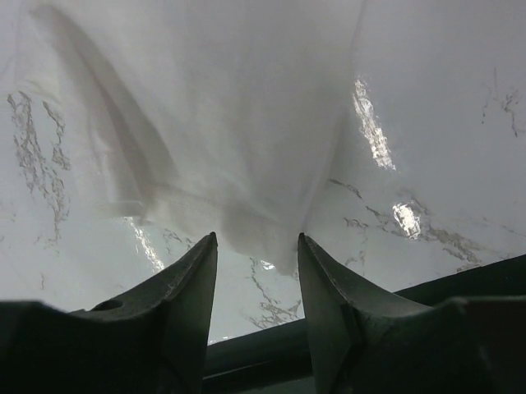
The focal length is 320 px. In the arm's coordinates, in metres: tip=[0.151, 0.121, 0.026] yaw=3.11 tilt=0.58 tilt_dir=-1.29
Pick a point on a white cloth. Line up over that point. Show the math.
White cloth: pixel (203, 106)
Spot straight below the gripper: (264, 226)
Offset right in the image: about -0.029 m
Offset up in the image: about 0.060 m
Image right, in the arm's axes = (cos(yaw), sin(yaw)) = (cos(3.11), sin(3.11)) = (-1.000, 0.032)
Image up, in the arm's axes = (-sin(yaw), cos(yaw)) = (-0.032, -1.000)
Move = offset right * image right + offset up * image up = -0.029 * (-1.000, 0.032) + 0.060 * (-0.032, -1.000) = (0.027, -0.061) m
Target = tip + move = (0.151, 0.121) + (0.027, -0.061) = (0.178, 0.060) m
Length of the move = sqrt(0.027^2 + (-0.061)^2) = 0.067 m
Lined up already (within 0.02 m)? 0.067 >= 0.02, so no
